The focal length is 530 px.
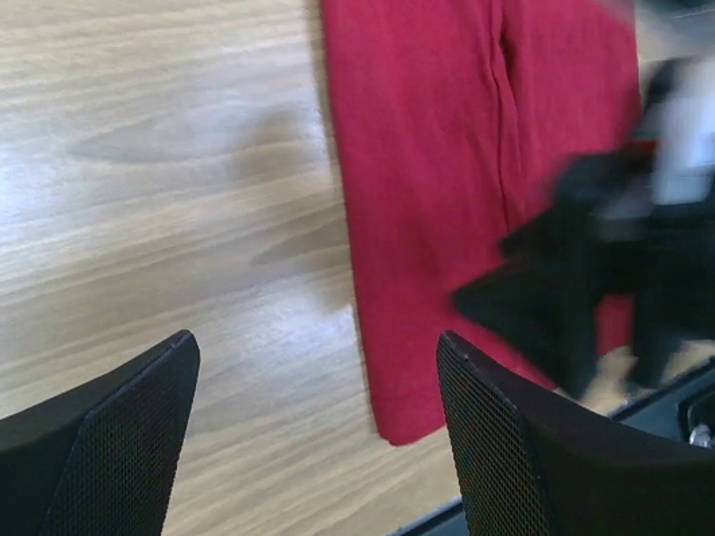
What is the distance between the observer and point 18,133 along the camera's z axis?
0.21m

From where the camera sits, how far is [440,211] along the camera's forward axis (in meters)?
0.31

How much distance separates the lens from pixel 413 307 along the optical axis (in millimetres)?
305

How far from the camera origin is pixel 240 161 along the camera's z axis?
0.26m

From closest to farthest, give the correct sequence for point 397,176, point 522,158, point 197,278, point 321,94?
1. point 197,278
2. point 321,94
3. point 397,176
4. point 522,158

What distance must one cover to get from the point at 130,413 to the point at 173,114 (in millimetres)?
177

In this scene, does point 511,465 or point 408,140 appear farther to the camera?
point 408,140

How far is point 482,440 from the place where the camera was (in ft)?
0.35

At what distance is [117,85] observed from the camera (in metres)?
0.23

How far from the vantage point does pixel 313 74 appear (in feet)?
0.89

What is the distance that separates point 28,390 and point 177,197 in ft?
0.35

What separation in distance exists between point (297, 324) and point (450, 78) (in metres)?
0.17

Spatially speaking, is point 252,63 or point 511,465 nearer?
point 511,465

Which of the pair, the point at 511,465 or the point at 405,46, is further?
the point at 405,46

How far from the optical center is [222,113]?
0.823ft

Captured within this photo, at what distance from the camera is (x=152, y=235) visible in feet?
0.78

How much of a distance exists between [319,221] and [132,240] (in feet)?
0.31

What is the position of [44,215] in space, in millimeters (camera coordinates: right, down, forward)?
(-134, -23, 218)

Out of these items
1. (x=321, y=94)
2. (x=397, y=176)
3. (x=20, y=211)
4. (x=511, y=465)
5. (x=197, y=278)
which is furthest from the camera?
(x=397, y=176)

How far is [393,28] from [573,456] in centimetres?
26.9

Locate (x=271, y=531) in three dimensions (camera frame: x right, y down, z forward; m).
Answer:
(-0.046, 0.141, 0.275)

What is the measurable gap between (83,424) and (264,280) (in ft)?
0.60

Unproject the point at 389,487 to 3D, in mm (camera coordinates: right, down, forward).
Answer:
(19, 130, 308)
